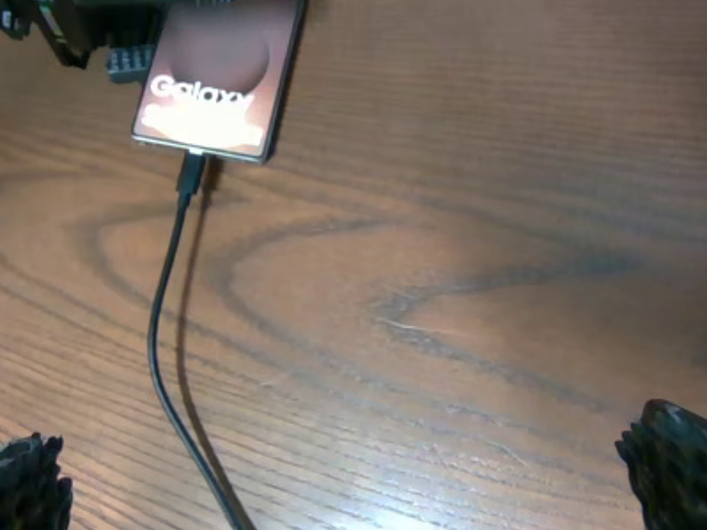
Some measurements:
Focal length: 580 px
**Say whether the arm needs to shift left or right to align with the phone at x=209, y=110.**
Left

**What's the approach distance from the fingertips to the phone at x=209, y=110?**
263 millimetres

